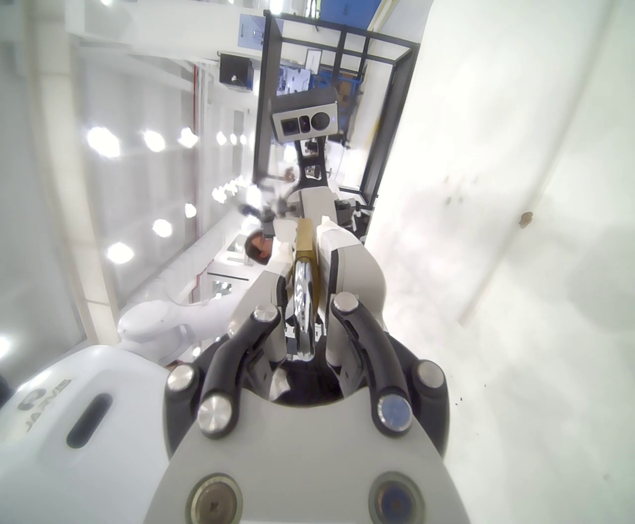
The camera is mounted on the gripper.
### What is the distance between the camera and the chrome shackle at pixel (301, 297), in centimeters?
11 cm.

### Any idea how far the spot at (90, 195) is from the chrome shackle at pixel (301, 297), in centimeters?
410 cm.

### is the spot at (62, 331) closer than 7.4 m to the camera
Yes.

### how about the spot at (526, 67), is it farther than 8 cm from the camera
Yes.

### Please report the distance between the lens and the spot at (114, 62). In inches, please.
112 in.

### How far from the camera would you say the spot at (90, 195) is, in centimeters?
291 cm.

